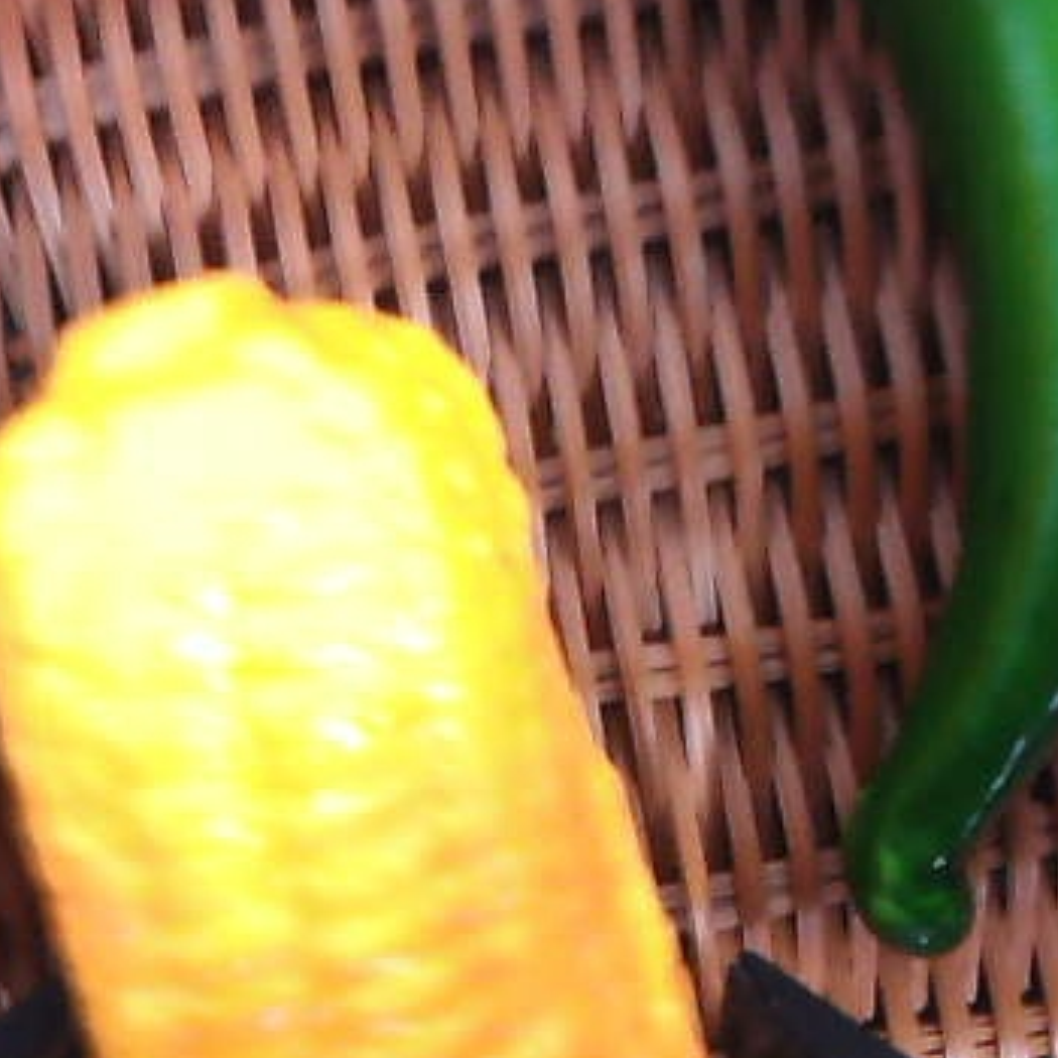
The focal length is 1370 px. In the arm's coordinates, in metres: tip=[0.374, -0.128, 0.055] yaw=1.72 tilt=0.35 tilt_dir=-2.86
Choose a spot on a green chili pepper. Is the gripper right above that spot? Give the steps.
Green chili pepper: at (1050, 427)
Going straight down, the gripper lands at: (429, 999)
Gap right in the image ≈ 0.054 m
Gap up in the image ≈ 0.051 m
Image right, in the arm's axes = (cos(yaw), sin(yaw)) = (cos(1.72), sin(1.72)) = (-0.149, 0.989)
Image up, in the arm's axes = (-sin(yaw), cos(yaw)) = (-0.989, -0.149)
Move = gap right * image right + gap up * image up = 0.054 * (-0.149, 0.989) + 0.051 * (-0.989, -0.149) = (-0.058, 0.046) m
Target = tip + move = (0.374, -0.128) + (-0.058, 0.046) = (0.316, -0.082) m
Distance to move = sqrt((-0.058)^2 + 0.046^2) = 0.074 m
Lined up (within 0.02 m)? 0.074 >= 0.02, so no
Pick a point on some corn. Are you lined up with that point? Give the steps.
Corn: at (337, 941)
Going straight down, the gripper lands at: (429, 999)
Gap right in the image ≈ -0.005 m
Gap up in the image ≈ 0.011 m
Image right, in the arm's axes = (cos(yaw), sin(yaw)) = (cos(1.72), sin(1.72)) = (-0.149, 0.989)
Image up, in the arm's axes = (-sin(yaw), cos(yaw)) = (-0.989, -0.149)
Move = gap right * image right + gap up * image up = -0.005 * (-0.149, 0.989) + 0.011 * (-0.989, -0.149) = (-0.010, -0.007) m
Target = tip + move = (0.374, -0.128) + (-0.010, -0.007) = (0.364, -0.135) m
Distance to move = sqrt((-0.010)^2 + (-0.007)^2) = 0.012 m
Lined up (within 0.02 m)? 0.012 < 0.02, so yes
